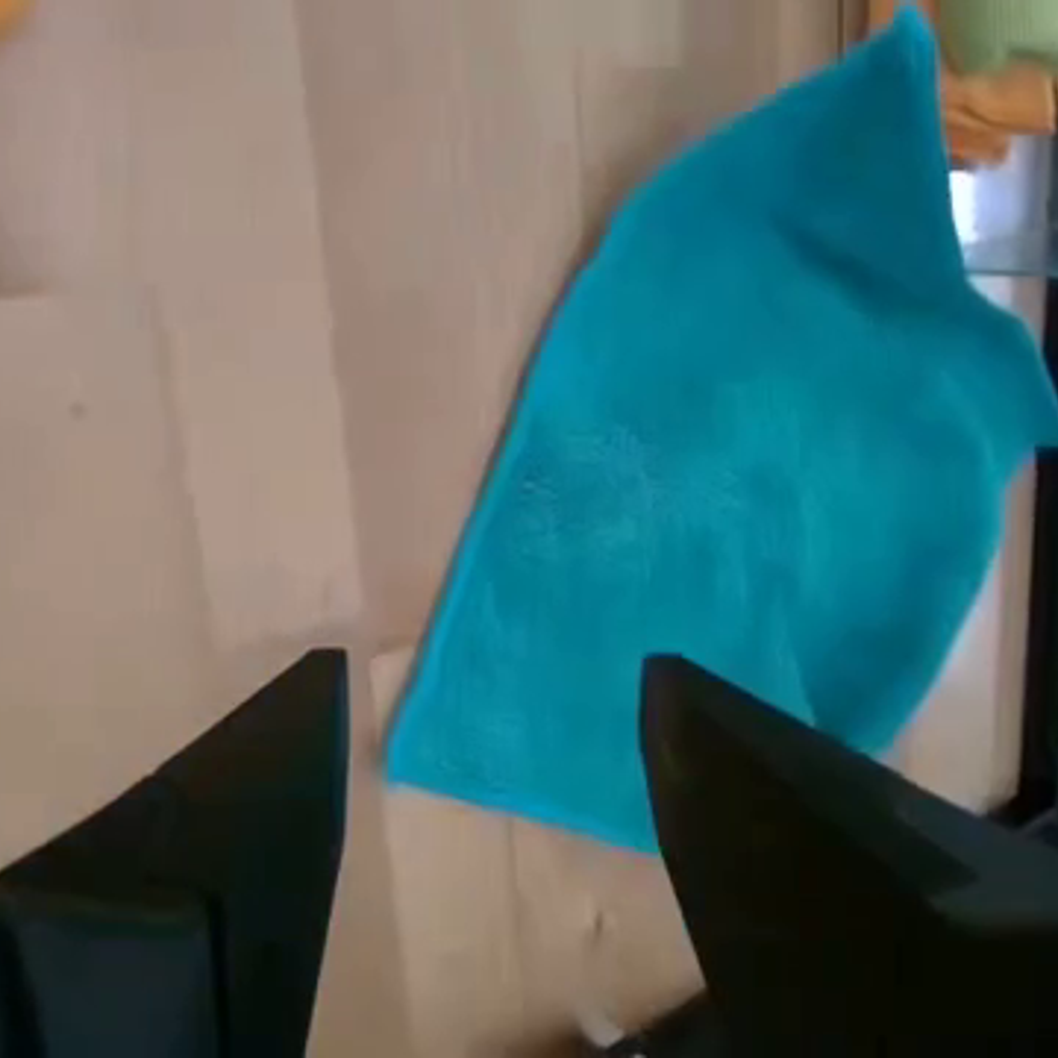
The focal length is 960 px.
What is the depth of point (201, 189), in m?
0.24
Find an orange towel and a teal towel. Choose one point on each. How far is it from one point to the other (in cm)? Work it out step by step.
Orange towel: pixel (1000, 104), depth ≈ 35.4 cm
Teal towel: pixel (786, 412), depth ≈ 36.1 cm
Offset across the image ≈ 13.9 cm
Depth offset = 36.1 - 35.4 = 0.7 cm
Straight-line distance = √(offset across the image² + depth offset²) = √(13.9² + 0.7²) = 13.9 cm
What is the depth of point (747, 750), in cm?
7.7
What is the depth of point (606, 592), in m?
0.33
